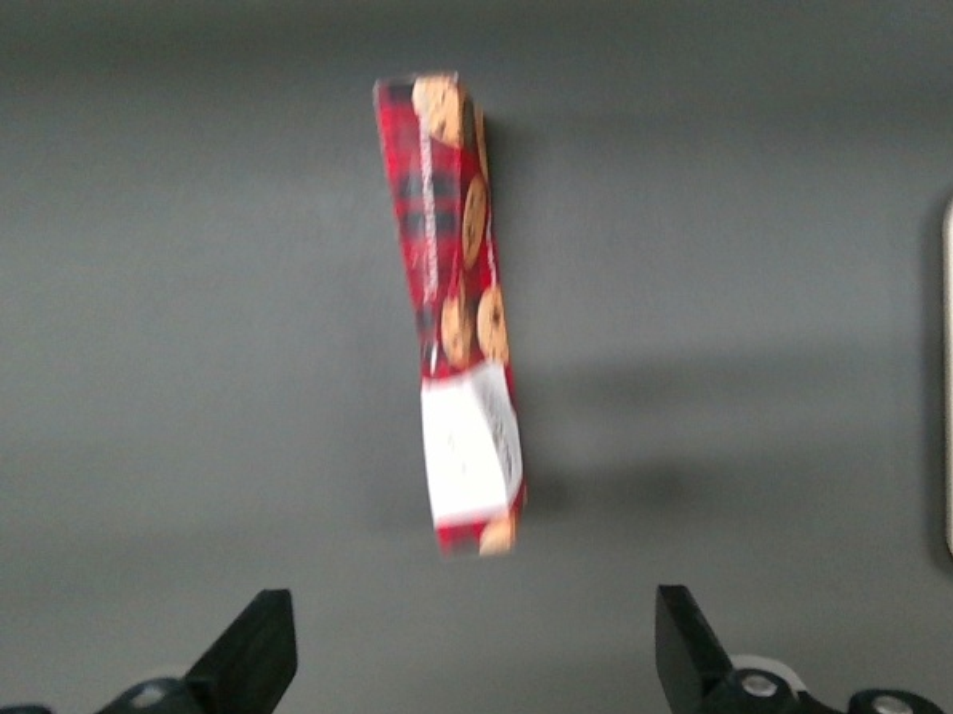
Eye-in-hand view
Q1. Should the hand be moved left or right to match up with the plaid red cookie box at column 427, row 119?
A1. left

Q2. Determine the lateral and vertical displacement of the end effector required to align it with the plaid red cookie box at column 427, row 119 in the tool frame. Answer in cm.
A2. 2.8cm left / 15.7cm up

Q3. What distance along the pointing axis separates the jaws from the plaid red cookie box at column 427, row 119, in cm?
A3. 15.3cm

